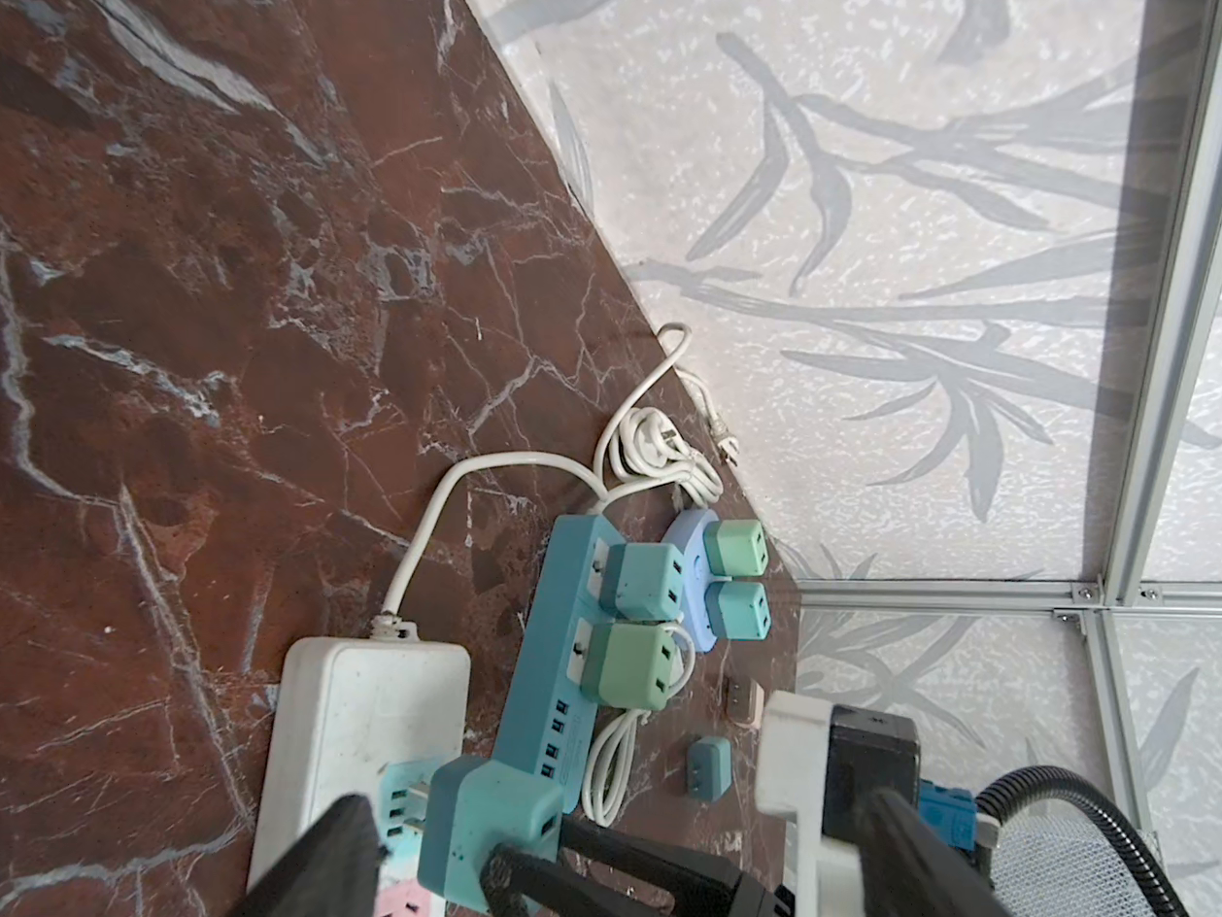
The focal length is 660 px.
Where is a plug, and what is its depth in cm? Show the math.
Location: (492, 824)
Opposite edges: (425, 822), (557, 847)
Size in pixels = √((557 − 425)² + (847 − 822)²) = 134 px
True size ≈ 4.9 cm
Depth = focal length × true size / size in pixels = 660 × 4.9 / 134 = 24.1 cm
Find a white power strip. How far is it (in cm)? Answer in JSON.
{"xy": [346, 724], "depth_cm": 24.7}
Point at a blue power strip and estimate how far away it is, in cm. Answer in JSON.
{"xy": [557, 683], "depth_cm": 36.5}
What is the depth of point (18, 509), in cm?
19.2
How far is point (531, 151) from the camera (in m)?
0.44
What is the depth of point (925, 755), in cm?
83.6
